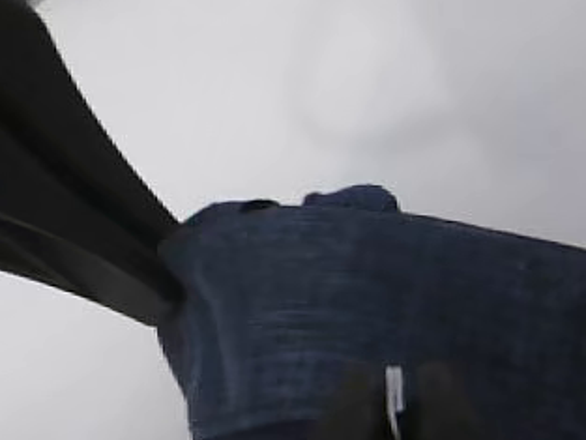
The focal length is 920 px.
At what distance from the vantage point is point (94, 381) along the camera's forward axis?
420 millimetres

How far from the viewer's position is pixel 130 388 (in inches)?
16.25

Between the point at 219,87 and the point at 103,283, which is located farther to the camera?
the point at 219,87

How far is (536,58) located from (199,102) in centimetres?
16.7

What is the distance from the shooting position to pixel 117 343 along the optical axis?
16.69 inches

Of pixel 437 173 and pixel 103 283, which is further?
pixel 437 173

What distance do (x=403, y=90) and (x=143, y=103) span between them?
13.4 cm

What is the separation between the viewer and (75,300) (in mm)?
440

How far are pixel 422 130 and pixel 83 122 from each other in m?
0.253

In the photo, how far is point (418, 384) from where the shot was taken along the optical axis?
0.108m

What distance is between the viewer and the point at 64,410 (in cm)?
41.8

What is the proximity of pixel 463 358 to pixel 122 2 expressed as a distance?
39.9cm

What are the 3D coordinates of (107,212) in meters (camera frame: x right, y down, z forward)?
(-0.037, -0.001, 0.191)

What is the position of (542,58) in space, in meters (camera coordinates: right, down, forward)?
(0.116, -0.076, 0.421)

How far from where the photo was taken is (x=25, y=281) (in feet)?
1.483

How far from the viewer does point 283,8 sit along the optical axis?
477 mm

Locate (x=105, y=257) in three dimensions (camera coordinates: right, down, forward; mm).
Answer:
(-37, 7, 188)

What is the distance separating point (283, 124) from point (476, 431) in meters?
0.360

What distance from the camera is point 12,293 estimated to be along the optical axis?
45.2 cm

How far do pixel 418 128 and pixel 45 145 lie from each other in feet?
0.851
